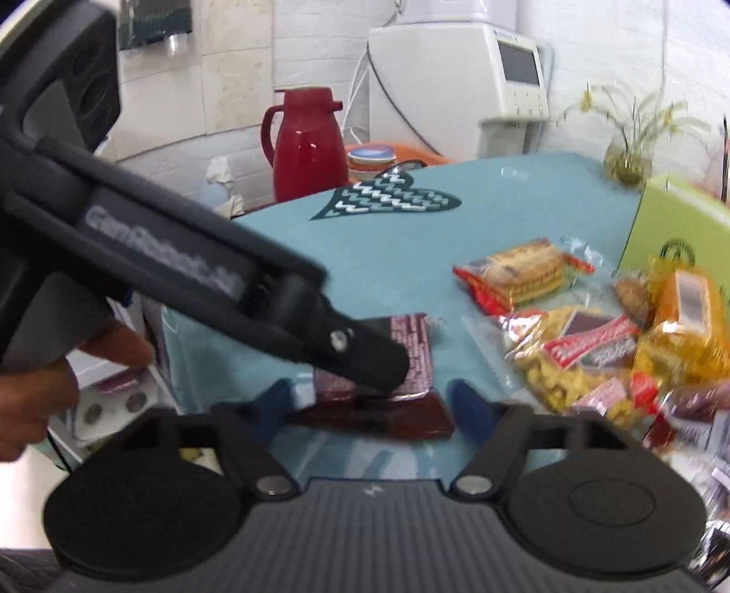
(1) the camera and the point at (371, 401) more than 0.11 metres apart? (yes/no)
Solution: yes
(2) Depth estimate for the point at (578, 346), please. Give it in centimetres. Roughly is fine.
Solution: roughly 15 centimetres
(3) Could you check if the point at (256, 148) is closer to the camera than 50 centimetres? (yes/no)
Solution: no
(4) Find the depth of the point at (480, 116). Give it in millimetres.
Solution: roughly 625 millimetres
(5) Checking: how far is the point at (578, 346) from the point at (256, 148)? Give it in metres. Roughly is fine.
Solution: roughly 0.92 metres
